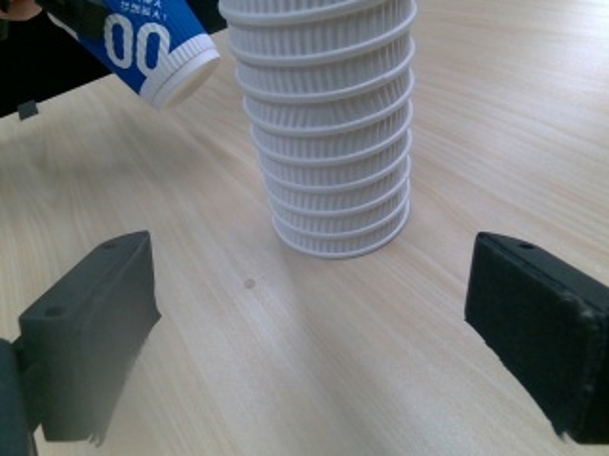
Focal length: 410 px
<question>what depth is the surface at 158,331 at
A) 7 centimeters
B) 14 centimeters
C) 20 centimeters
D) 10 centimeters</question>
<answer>C</answer>
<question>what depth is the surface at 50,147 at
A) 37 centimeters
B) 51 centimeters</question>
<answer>A</answer>
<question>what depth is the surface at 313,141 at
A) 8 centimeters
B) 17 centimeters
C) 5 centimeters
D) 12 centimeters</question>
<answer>B</answer>
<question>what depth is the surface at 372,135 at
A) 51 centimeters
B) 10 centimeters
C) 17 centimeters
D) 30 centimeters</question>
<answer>C</answer>
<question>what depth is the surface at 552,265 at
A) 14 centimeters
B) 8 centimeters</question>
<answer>B</answer>
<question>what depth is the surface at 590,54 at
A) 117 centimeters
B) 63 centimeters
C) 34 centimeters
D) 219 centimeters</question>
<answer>C</answer>
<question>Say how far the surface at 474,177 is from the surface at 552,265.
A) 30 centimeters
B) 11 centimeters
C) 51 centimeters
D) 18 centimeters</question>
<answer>D</answer>
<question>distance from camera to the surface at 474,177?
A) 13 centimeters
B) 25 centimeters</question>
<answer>B</answer>
